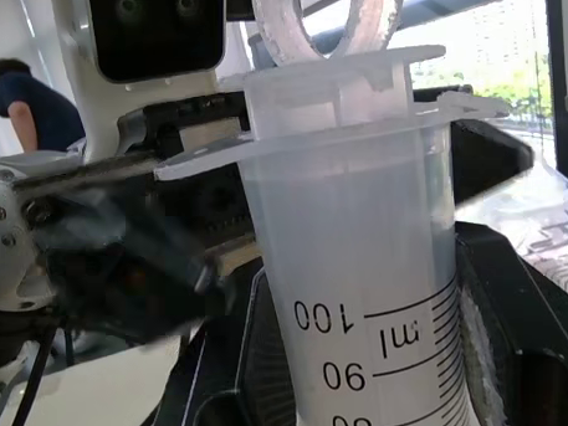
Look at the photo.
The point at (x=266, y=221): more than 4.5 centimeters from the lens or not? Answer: Yes.
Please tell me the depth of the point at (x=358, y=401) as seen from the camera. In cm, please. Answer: About 7.8 centimeters.
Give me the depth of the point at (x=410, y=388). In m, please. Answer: About 0.077 meters.
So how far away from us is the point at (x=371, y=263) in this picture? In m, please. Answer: About 0.072 meters.
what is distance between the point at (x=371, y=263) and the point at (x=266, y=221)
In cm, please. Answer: About 1.8 centimeters.
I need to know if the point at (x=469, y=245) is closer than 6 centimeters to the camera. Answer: No.
